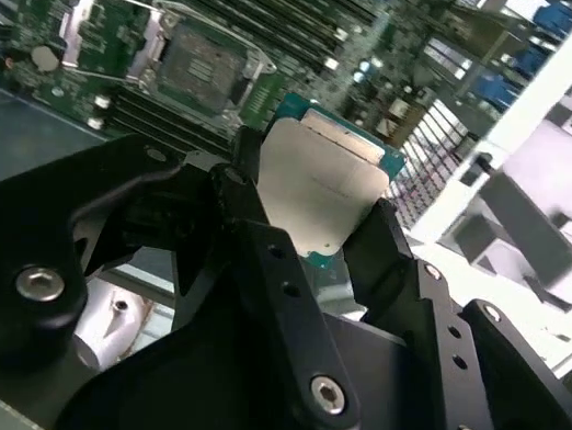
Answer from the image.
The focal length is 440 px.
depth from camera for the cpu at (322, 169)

0.142 metres.

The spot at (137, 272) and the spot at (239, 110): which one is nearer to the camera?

The spot at (137, 272).

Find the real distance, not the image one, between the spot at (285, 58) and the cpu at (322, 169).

0.226 metres.

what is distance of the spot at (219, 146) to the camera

0.378 metres.

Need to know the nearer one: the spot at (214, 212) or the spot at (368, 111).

The spot at (214, 212).

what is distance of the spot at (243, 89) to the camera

0.350 metres.

